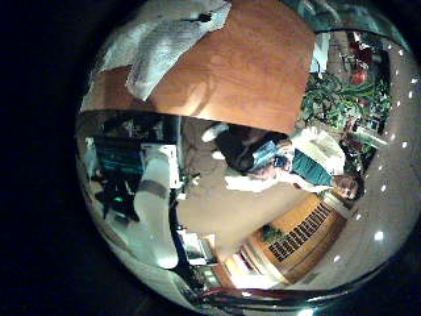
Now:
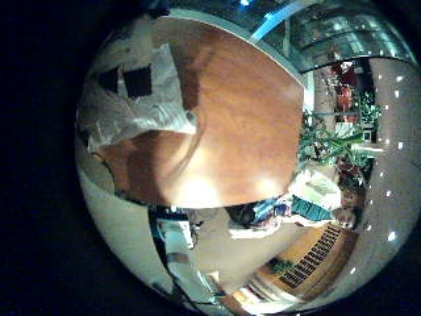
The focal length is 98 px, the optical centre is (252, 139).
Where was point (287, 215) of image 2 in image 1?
[287, 170]
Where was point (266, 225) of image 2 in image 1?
[265, 174]
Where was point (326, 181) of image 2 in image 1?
[333, 142]
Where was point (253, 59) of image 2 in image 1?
out of view
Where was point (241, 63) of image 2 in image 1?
out of view
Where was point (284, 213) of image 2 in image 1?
[284, 168]
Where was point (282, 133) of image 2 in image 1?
[291, 59]
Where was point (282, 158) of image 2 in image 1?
[289, 86]
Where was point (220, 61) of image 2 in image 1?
out of view
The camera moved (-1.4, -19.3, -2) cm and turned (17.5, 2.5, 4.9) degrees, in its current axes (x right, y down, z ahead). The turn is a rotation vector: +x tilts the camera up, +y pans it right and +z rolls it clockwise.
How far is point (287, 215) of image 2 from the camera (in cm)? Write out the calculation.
Match in image 1: (287, 170)
Lens distortion: too large to triangulate
Depth by eye ≈ 66.5 cm
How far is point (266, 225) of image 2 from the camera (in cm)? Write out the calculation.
Match in image 1: (265, 174)
Lens distortion: too large to triangulate
Depth by eye ≈ 50.9 cm
